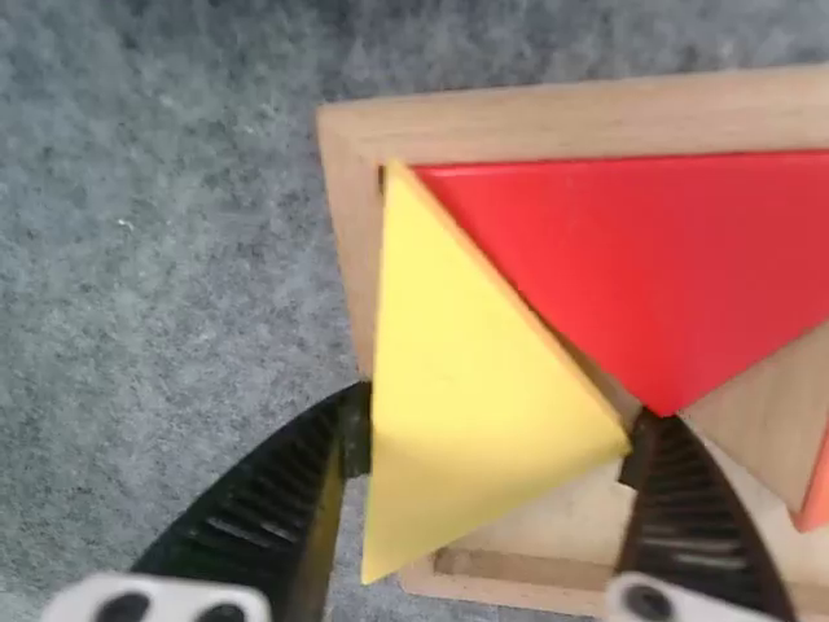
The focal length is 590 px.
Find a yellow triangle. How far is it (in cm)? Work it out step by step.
Pixel: (454, 403)
Edge pixels: (373, 372), (595, 384)
Span in the image = sqrt((595 - 373)**2 + (384 - 372)**2) = 222 px
Physical span ~ 4.3 cm
Depth = focal length * physical span / span in the image = 590 * 4.3 / 222 = 11.4 cm
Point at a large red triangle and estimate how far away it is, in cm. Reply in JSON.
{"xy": [648, 259], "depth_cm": 10.1}
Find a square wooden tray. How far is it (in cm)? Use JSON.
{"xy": [347, 195], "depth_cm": 10.5}
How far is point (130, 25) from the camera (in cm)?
10.5
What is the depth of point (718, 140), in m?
0.09
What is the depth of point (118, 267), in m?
0.13
